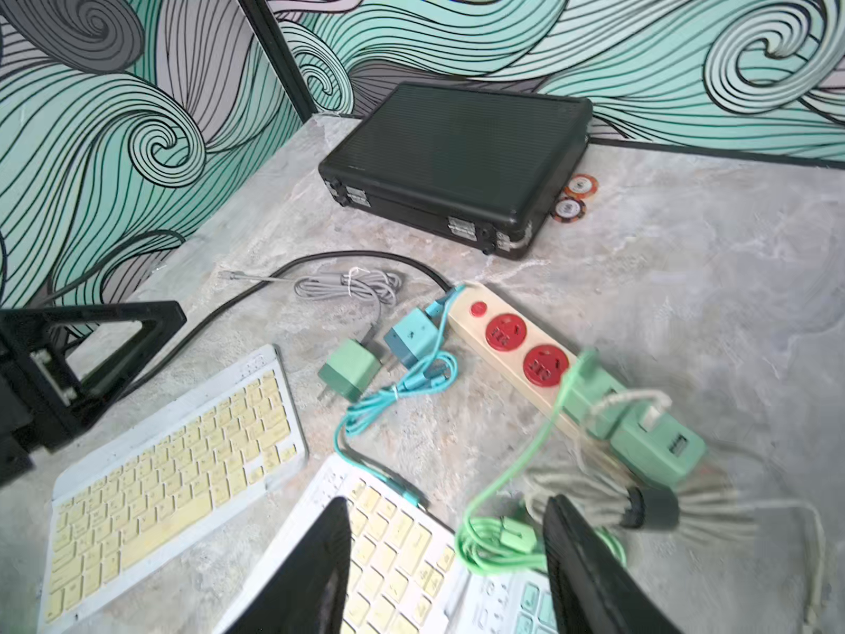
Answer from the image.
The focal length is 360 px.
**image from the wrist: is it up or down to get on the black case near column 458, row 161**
up

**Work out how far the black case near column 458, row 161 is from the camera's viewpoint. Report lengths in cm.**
41.4 centimeters

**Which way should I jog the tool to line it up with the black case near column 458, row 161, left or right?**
right

